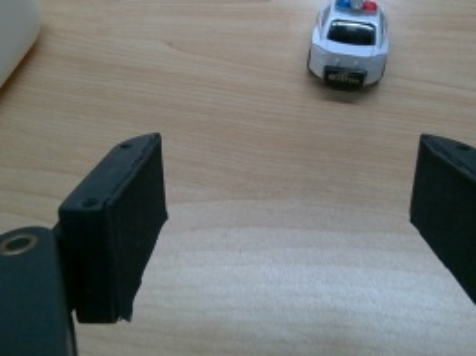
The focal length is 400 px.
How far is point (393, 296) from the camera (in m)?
0.155
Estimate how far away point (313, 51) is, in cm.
20.7
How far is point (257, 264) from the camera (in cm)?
16.5
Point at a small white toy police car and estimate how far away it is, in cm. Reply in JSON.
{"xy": [349, 46], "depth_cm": 19.8}
